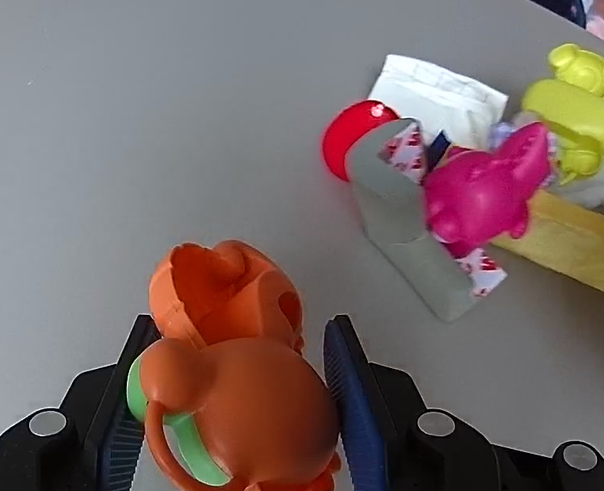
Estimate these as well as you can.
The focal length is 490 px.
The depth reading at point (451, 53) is 34.0 cm.
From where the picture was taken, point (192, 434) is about 8.2 cm away.
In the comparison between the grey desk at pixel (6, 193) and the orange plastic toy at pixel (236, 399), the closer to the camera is the orange plastic toy.
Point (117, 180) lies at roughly 22.1 cm from the camera.
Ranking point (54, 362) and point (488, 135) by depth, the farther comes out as point (488, 135).
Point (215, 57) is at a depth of 29.6 cm.
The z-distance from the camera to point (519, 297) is 20.9 cm.
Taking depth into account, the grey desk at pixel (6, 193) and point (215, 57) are 15.9 cm apart.
